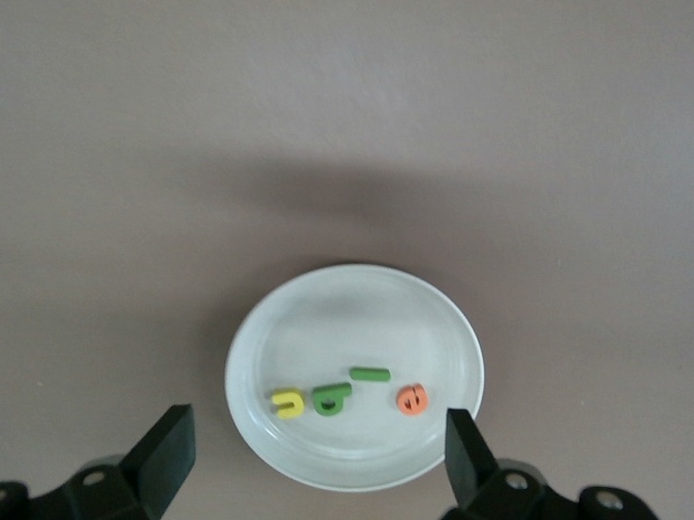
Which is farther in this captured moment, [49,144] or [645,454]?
[645,454]

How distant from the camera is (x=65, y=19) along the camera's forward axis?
0.283m

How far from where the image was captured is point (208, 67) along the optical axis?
0.291 m

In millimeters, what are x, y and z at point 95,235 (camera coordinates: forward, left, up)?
(322, 189, 18)

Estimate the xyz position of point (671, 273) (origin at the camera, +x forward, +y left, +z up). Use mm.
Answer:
(331, -256, -10)

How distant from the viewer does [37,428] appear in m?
0.368

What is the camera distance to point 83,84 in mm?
293

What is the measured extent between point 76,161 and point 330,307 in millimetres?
213

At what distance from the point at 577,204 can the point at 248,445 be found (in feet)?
1.098

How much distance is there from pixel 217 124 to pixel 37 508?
252 millimetres

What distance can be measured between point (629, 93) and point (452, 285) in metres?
0.184

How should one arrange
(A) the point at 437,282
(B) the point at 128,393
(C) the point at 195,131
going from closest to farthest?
(C) the point at 195,131, (A) the point at 437,282, (B) the point at 128,393

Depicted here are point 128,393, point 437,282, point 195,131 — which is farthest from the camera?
point 128,393

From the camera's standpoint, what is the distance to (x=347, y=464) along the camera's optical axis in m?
0.363

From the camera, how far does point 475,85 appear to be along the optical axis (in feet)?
0.965

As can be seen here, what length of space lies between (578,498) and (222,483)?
36.1cm

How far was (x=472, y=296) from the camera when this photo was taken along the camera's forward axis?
0.336m

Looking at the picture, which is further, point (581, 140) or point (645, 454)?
point (645, 454)

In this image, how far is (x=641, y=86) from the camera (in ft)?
0.965

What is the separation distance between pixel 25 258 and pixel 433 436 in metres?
0.351

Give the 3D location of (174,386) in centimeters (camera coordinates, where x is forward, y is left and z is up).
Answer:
(35.7, 14.4, -10.6)

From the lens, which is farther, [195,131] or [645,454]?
[645,454]

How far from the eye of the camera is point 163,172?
310mm
